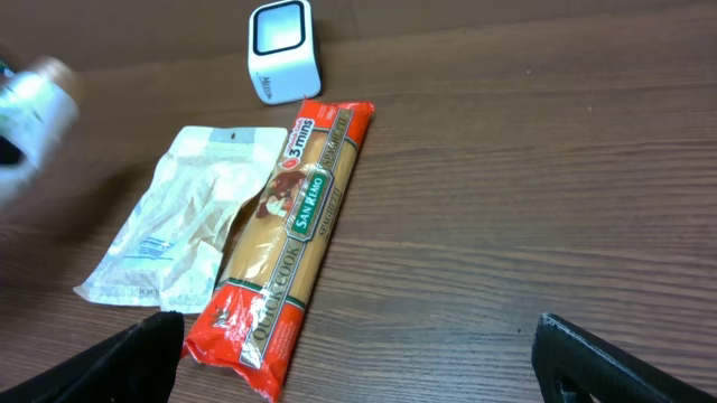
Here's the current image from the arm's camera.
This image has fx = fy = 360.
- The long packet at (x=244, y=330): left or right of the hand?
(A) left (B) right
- (A) left
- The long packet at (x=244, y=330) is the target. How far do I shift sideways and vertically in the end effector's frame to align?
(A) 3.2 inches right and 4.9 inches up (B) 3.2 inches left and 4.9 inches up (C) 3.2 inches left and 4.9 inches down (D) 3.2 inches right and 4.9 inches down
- (C) 3.2 inches left and 4.9 inches down
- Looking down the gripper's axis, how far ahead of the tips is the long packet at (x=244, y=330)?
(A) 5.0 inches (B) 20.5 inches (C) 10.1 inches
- (A) 5.0 inches
